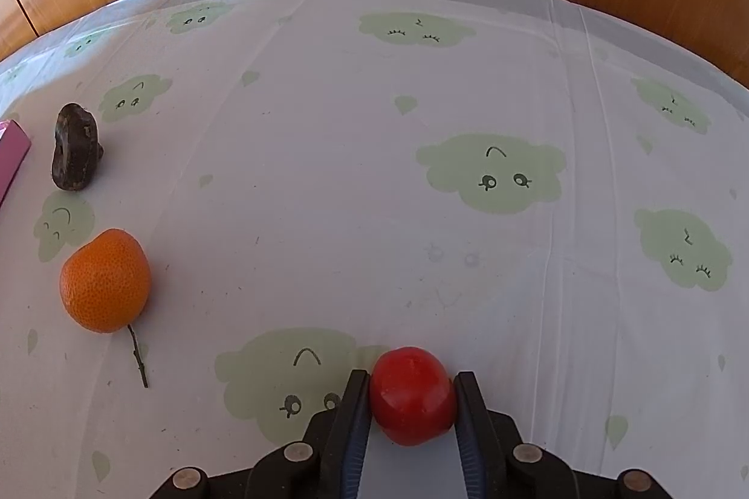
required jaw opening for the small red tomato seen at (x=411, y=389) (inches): 1.0
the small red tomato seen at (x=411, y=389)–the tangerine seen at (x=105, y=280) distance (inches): 4.6
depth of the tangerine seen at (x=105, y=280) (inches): 4.0
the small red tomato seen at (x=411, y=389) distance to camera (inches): 4.2
